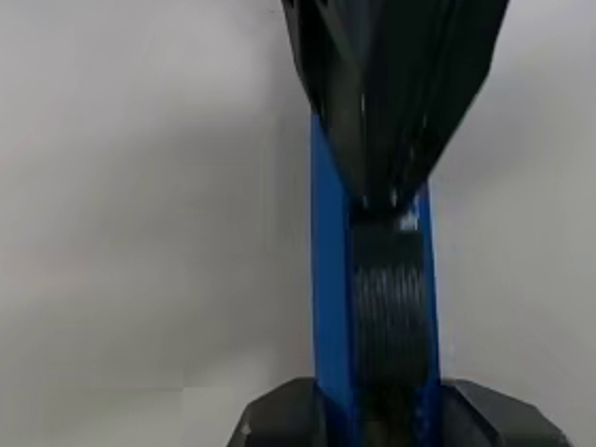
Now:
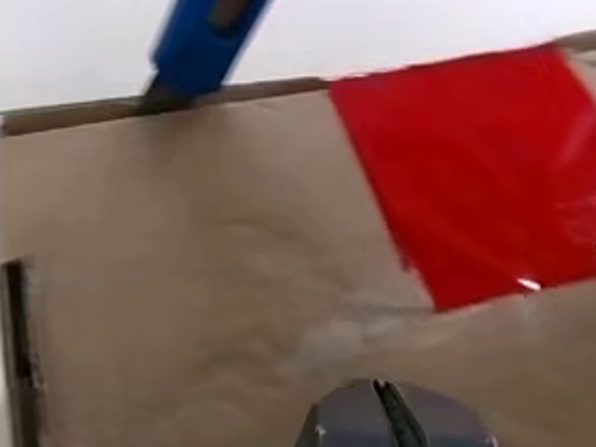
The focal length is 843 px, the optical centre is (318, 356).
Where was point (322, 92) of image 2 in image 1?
out of view
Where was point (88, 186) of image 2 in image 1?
out of view
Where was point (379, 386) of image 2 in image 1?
moved
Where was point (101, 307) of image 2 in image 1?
out of view
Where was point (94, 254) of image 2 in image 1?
out of view
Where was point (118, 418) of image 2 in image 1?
out of view
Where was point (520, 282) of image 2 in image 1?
out of view
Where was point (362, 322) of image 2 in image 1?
out of view
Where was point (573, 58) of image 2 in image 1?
out of view
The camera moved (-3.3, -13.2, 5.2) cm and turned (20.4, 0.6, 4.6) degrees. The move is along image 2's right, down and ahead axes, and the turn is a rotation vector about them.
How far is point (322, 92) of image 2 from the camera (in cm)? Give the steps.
In image 1: out of view, so can't triangulate
Depth ≈ 14.1 cm
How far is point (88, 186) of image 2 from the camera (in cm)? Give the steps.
In image 1: out of view, so can't triangulate
Depth ≈ 12.6 cm
